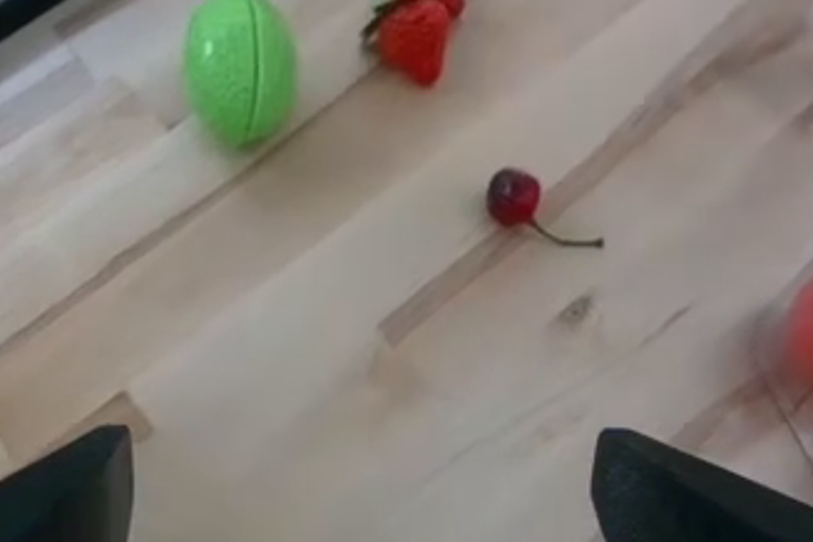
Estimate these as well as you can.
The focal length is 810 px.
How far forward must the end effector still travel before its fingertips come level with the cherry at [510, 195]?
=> 232mm
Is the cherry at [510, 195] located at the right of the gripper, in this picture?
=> yes
